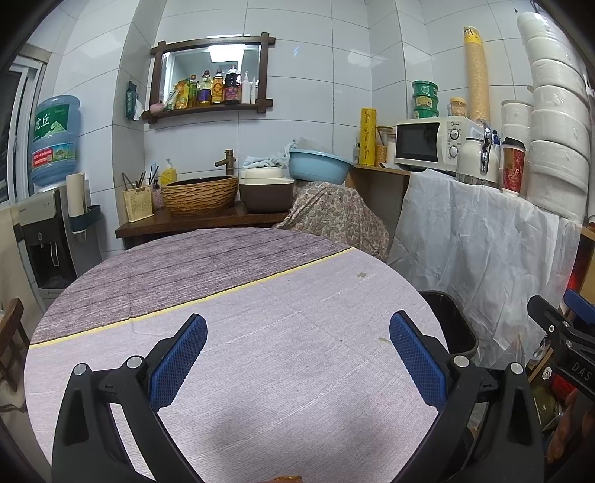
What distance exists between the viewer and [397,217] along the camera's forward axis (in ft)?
4.02

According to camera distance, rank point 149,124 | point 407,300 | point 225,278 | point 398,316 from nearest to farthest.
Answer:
point 398,316 → point 407,300 → point 225,278 → point 149,124

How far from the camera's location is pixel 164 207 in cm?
106.7

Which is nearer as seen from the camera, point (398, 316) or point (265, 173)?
point (398, 316)

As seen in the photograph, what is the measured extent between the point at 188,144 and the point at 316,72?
91.0 cm

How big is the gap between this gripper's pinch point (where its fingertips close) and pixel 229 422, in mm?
158

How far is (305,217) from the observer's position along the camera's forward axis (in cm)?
96.6

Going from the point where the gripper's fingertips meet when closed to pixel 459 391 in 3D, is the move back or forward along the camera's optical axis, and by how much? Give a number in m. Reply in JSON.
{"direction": "back", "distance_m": 0.083}

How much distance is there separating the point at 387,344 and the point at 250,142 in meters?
1.27

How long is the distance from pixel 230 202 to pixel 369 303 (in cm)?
82.8

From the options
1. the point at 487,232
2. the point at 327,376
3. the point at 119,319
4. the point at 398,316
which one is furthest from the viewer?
the point at 487,232

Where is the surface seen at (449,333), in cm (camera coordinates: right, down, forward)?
(48.4, 26.8, 57.8)

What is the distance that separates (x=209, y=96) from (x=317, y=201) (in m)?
0.85

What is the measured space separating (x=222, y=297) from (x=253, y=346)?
0.13 meters

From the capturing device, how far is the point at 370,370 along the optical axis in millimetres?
239

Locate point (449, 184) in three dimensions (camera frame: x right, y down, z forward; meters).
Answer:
(0.539, -0.230, 0.664)

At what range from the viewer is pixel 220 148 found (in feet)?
3.87

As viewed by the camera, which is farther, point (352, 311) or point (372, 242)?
point (372, 242)

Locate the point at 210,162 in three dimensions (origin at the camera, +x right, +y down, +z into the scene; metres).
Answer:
(-0.510, -0.504, 1.193)

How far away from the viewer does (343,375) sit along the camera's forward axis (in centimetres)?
23.4

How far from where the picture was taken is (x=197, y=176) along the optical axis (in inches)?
47.29

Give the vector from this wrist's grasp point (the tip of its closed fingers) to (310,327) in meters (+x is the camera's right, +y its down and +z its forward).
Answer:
(0.017, 0.077, 0.185)

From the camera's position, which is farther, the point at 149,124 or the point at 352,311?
the point at 149,124

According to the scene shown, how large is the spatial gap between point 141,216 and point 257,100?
0.88 metres

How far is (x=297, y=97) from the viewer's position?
117.4 centimetres

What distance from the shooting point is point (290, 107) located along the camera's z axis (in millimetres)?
1189

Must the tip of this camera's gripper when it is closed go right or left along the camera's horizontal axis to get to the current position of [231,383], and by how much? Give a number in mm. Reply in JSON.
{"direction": "left", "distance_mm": 75}
